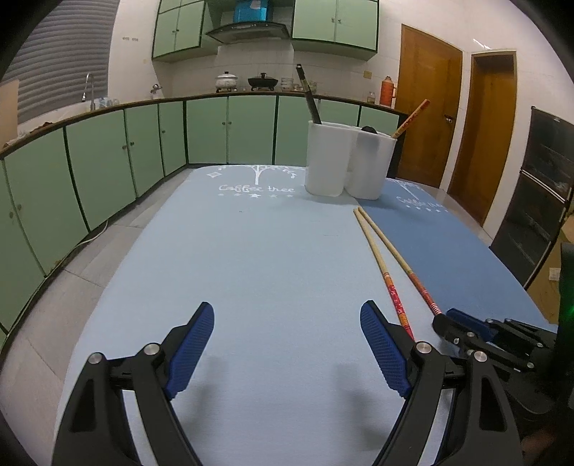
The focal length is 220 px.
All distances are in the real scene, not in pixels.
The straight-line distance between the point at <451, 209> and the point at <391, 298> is 237 centimeters.
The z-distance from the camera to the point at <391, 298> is 19 centimeters.
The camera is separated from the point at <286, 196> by 36 centimeters.
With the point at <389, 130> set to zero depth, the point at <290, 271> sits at -145 centimeters.
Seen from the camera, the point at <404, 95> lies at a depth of 182 centimeters.
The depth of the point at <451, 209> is 184 centimeters.
